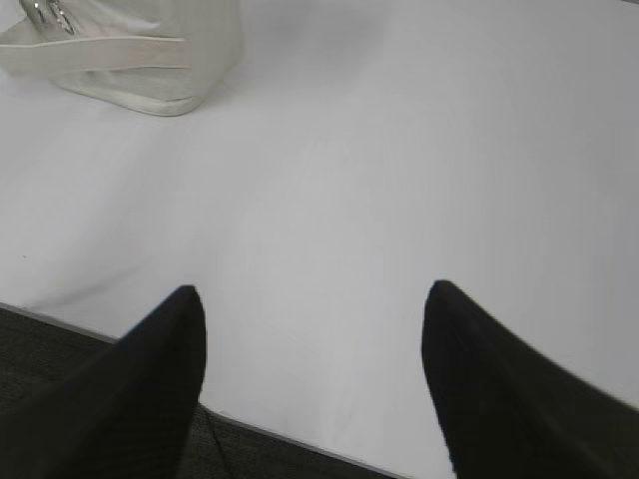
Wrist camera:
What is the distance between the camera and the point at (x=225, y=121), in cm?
I'd say 43.2 cm.
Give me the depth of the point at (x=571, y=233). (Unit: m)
Close to 0.368 m.
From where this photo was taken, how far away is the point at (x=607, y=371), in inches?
Approximately 12.1 in.
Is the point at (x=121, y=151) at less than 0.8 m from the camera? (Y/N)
Y
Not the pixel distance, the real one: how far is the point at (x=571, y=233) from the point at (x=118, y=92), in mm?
Somewhere around 386 mm.
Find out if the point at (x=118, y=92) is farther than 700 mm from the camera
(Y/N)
N
